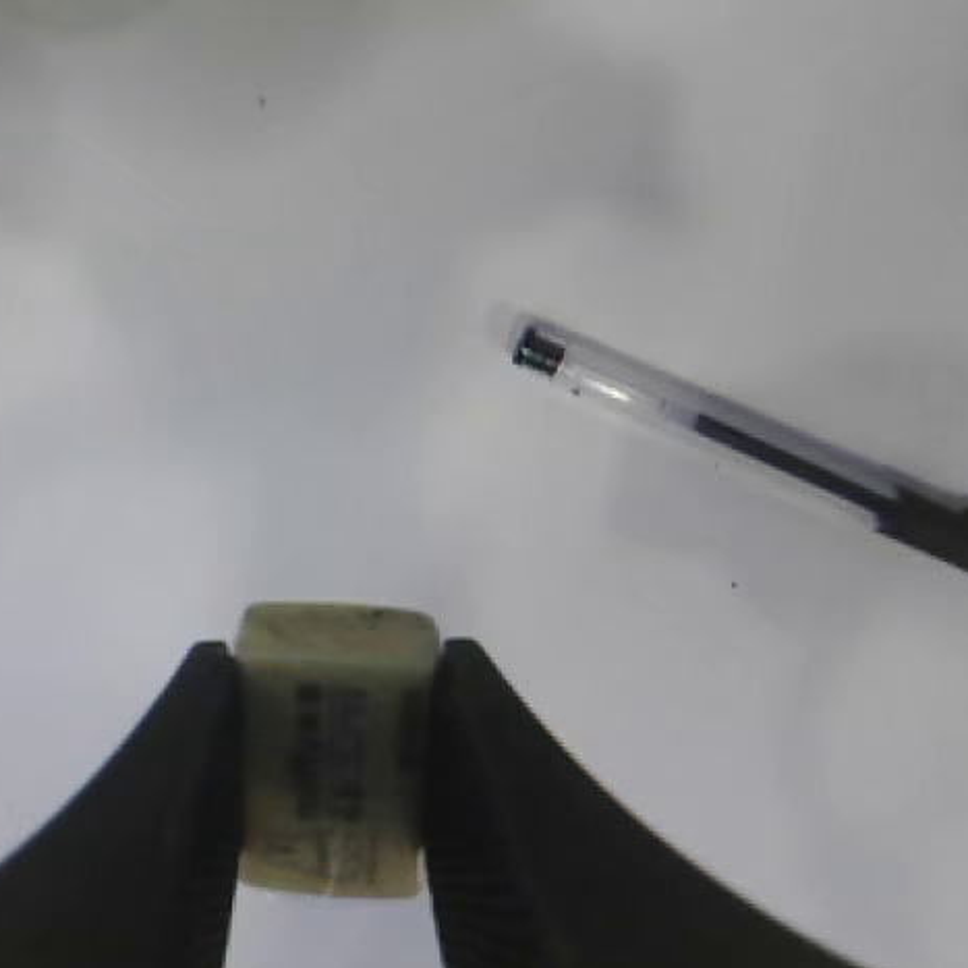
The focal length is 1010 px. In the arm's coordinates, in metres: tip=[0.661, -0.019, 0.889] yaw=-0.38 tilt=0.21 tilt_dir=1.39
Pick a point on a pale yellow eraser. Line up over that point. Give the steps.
Pale yellow eraser: at (336, 674)
Spot straight below the gripper: (327, 669)
Offset right in the picture ≈ 0.001 m
Offset up in the picture ≈ 0.007 m
Picture right, in the arm's axes = (cos(yaw), sin(yaw)) = (cos(-0.38), sin(-0.38)) = (0.929, -0.371)
Picture up, in the arm's axes = (-sin(yaw), cos(yaw)) = (0.371, 0.929)
Move = offset right × picture right + offset up × picture up = 0.001 × (0.929, -0.371) + 0.007 × (0.371, 0.929) = (0.004, 0.006) m
Goal = tip + move = (0.661, -0.019) + (0.004, 0.006) = (0.665, -0.013) m
Length of the move = √(0.004² + 0.006²) = 0.007 m
Already lined up (within 0.02 m)? 0.007 < 0.02, so yes
